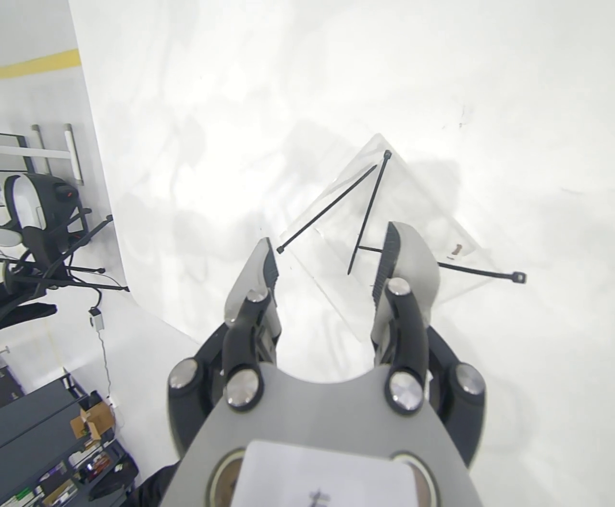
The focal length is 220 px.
Ranking the spot at pixel (555,289) and the spot at pixel (130,432) by depth, the farther comes out as the spot at pixel (130,432).
Looking through the camera, the spot at pixel (494,267) is about 0.14 m away.
In the depth comparison of the spot at pixel (99,420) and the spot at pixel (156,84), the closer one is the spot at pixel (156,84).
